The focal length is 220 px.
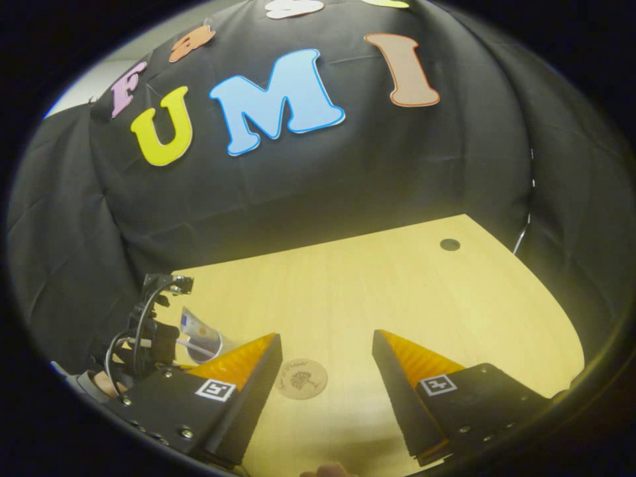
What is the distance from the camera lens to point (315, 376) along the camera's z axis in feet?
0.88

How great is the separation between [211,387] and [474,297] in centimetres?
42.2

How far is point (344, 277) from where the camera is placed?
0.49 meters

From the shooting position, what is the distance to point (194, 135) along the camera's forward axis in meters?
0.55

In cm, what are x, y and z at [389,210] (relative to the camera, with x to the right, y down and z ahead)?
(20.7, -9.3, 58.8)

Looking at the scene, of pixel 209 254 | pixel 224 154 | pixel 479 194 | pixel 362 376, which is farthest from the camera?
pixel 209 254

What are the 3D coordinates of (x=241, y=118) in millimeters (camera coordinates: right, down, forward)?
(-228, -402, 510)

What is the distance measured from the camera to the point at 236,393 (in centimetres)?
6.3

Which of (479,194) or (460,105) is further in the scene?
(479,194)

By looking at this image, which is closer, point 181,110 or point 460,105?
point 460,105

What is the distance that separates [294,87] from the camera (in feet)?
1.41

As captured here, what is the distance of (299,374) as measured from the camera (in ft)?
0.91

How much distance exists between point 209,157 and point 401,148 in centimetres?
58.4

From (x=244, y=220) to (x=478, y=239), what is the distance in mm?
708

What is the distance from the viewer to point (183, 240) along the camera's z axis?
739mm

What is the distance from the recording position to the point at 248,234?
706 millimetres

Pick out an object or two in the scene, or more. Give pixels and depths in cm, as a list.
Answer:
- coaster [301,378]: 26.8 cm
- tabletop [402,291]: 39.1 cm

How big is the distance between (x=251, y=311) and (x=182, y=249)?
53.1 centimetres
